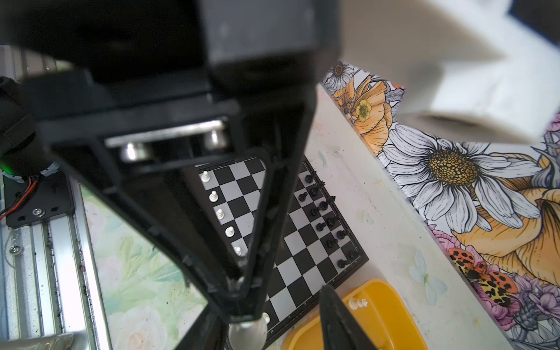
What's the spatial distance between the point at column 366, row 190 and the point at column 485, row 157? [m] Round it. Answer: 0.26 metres.
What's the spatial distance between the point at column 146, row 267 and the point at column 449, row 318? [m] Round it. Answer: 0.65 metres.
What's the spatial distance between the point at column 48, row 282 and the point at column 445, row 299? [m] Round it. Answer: 0.77 metres.
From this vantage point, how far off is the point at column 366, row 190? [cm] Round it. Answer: 55 centimetres.
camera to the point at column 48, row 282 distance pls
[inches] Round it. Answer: 11 inches.
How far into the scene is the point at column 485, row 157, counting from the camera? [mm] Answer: 447 millimetres.
